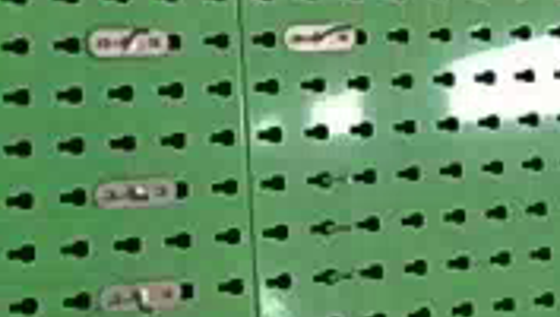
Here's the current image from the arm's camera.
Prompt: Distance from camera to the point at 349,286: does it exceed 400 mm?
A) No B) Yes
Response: B)

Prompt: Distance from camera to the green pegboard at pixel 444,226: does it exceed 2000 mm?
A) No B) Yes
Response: A)

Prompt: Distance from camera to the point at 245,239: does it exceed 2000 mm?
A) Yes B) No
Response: B)

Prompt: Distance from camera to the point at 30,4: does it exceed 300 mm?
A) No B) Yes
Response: B)

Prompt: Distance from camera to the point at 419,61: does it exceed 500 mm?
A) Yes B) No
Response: A)

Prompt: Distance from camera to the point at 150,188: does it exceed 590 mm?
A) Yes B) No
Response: A)

